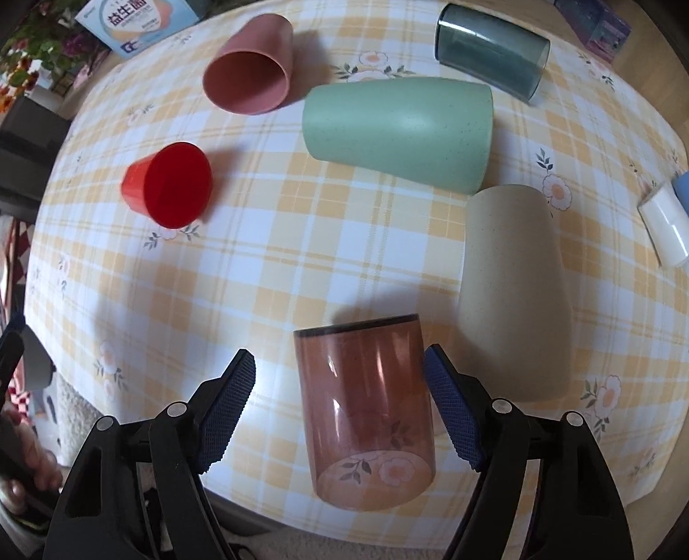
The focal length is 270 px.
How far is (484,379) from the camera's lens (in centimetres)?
10.5

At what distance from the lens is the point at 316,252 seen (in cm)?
18.1

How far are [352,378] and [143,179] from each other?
177 millimetres

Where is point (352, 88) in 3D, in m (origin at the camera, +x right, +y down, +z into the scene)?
(0.005, -0.109, 0.130)

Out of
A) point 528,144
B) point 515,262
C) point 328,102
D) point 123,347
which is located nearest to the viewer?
point 515,262

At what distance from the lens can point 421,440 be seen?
103 mm

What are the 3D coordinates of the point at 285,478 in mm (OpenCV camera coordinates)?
(-44, 152, 167)

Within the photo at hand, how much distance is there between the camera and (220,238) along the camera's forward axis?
0.635ft

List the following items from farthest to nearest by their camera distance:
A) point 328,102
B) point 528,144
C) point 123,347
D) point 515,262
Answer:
point 123,347 → point 528,144 → point 328,102 → point 515,262

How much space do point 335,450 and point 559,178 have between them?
9.57 inches

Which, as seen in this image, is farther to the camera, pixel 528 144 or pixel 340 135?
pixel 528 144

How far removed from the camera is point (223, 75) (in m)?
0.167

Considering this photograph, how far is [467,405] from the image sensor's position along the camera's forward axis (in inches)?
2.91

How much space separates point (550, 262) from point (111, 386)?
1.263 ft

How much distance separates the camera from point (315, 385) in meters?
0.111

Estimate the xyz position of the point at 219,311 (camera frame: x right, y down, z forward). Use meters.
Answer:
(-0.092, 0.023, 0.187)

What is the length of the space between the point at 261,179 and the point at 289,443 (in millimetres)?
197

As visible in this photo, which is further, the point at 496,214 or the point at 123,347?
the point at 123,347

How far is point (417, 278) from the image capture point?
170 millimetres

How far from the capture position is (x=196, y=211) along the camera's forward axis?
191 mm

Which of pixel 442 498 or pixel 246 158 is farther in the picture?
pixel 246 158

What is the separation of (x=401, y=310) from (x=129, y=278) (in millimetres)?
247

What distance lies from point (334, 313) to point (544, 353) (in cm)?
12.5
